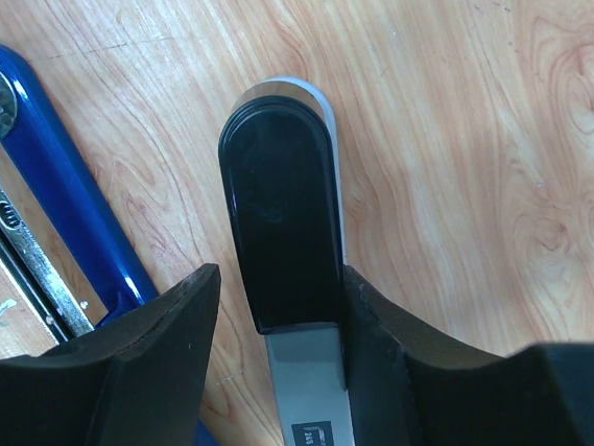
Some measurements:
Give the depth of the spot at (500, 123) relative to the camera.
151 mm
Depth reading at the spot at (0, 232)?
133 mm
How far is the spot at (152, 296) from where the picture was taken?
165 mm
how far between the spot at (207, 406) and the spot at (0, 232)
109 mm
